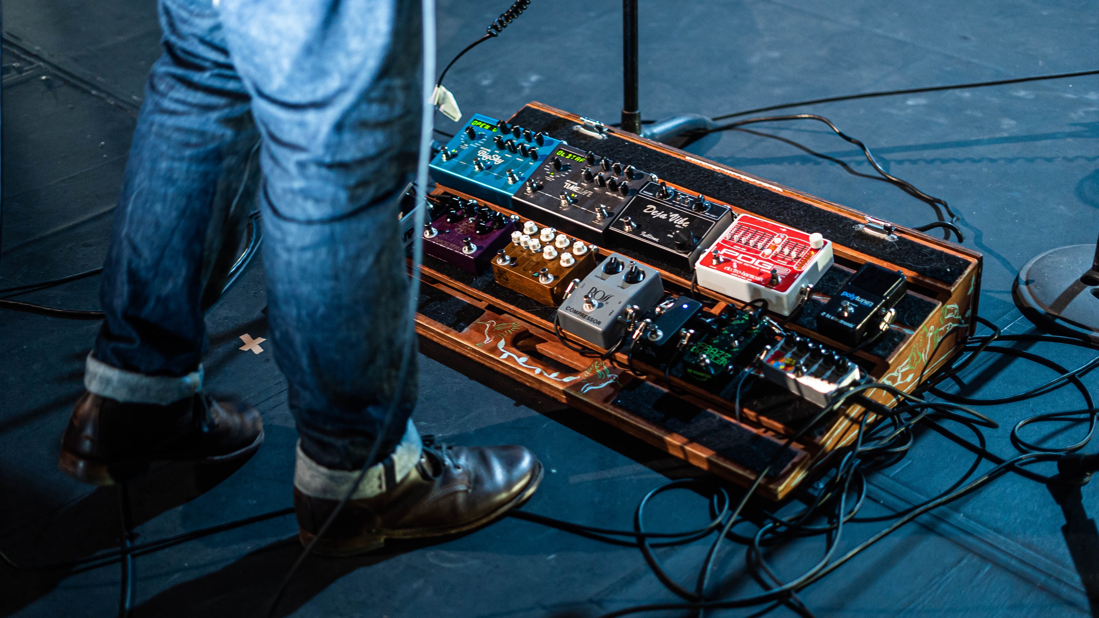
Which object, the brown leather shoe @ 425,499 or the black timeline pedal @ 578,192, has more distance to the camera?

the black timeline pedal

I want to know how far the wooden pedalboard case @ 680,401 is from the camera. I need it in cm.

151.2cm

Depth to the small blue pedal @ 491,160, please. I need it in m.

1.785m

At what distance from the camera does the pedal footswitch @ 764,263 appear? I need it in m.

1.557m

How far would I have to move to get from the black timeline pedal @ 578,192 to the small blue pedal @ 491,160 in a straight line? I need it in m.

0.151m

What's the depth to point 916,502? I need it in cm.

143.4cm

